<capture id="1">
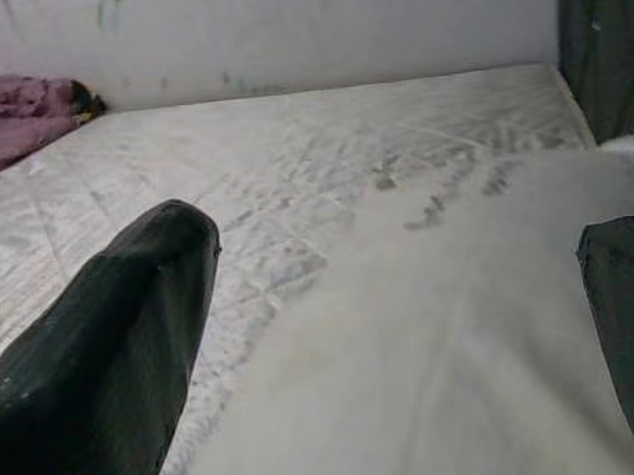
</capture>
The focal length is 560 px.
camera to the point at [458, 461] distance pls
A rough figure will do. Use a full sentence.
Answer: From where the picture was taken, the point at [458, 461] is about 244 mm away.
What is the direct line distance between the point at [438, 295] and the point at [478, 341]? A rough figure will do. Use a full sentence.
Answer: A string stretched from the point at [438, 295] to the point at [478, 341] would measure 49 mm.
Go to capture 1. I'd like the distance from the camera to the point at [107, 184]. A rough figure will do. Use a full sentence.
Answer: Looking through the camera, the point at [107, 184] is about 1141 mm away.
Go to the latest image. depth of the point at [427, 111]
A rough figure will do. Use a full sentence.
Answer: The photo places the point at [427, 111] at a depth of 1140 mm.
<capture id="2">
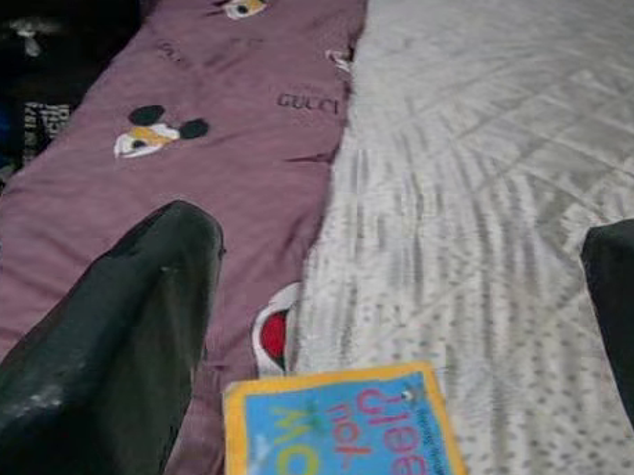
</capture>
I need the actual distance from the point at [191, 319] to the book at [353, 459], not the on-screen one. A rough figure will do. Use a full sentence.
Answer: The direct distance between the point at [191, 319] and the book at [353, 459] works out to 418 mm.
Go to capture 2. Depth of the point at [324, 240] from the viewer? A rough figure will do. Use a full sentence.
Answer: In camera coordinates, the point at [324, 240] has a depth of 671 mm.
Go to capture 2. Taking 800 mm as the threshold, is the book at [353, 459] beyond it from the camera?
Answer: no
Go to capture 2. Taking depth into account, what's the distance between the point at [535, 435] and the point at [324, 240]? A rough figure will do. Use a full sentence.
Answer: As the crow flies, the point at [535, 435] to the point at [324, 240] is 311 mm.
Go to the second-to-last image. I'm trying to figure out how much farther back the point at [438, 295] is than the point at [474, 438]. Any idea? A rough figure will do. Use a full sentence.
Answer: Along the optical axis, the point at [438, 295] lies beyond the point at [474, 438] by 90 mm.
